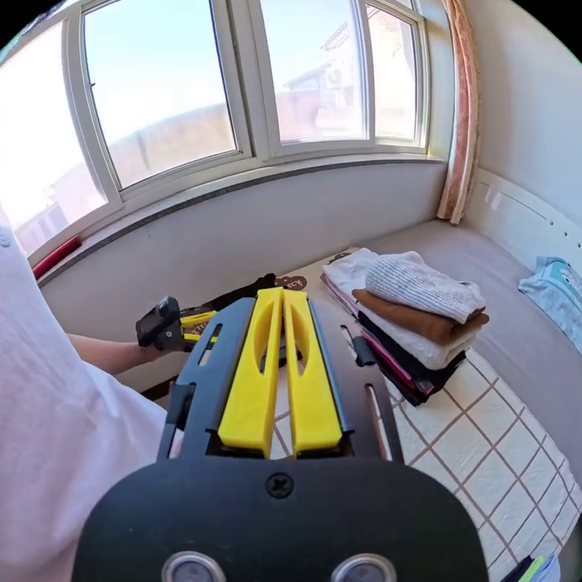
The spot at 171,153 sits 35 inches from the camera.
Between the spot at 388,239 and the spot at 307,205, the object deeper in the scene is the spot at 388,239.
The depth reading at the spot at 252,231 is 42 inches.
